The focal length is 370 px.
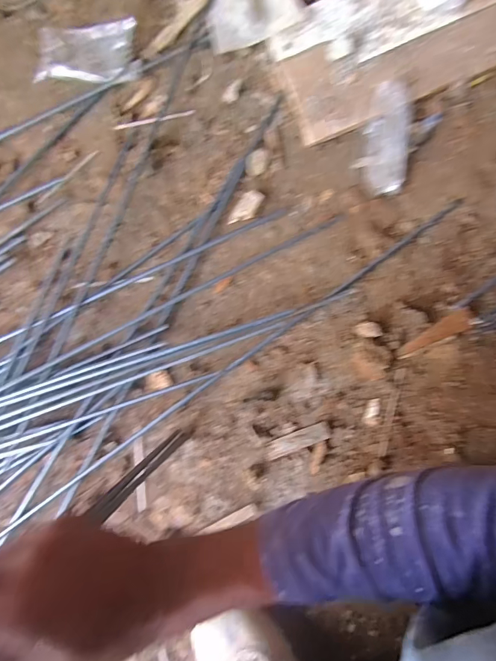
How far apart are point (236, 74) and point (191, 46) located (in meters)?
0.071

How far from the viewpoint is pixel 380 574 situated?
22.0 cm

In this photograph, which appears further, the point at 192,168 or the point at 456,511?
the point at 192,168

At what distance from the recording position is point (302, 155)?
19.19 inches

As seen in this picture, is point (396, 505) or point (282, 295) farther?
point (282, 295)

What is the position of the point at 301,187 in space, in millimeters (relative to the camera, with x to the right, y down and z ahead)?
(70, -186, 488)

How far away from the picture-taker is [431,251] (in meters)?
0.472

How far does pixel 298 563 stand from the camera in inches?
9.16

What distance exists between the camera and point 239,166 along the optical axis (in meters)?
0.495

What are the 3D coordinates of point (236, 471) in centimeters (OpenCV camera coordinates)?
(-1.5, 18.5, 49.3)

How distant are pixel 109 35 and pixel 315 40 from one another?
0.273m

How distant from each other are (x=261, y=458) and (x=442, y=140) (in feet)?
1.534

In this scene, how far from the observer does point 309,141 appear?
0.483 metres

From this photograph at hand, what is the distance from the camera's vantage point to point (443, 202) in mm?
474

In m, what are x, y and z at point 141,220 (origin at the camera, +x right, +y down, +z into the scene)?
(-0.145, -0.150, 0.509)

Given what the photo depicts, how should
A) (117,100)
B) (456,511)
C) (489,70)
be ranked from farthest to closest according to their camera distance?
(117,100) → (489,70) → (456,511)

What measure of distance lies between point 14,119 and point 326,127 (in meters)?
0.444

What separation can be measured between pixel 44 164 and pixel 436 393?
61.3 cm

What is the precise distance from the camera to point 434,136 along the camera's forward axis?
0.472 metres

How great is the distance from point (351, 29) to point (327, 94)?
0.090m

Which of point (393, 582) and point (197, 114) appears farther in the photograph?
point (197, 114)

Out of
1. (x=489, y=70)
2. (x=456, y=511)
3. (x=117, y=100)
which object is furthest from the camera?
(x=117, y=100)

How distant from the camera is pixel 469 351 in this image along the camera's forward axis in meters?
0.459
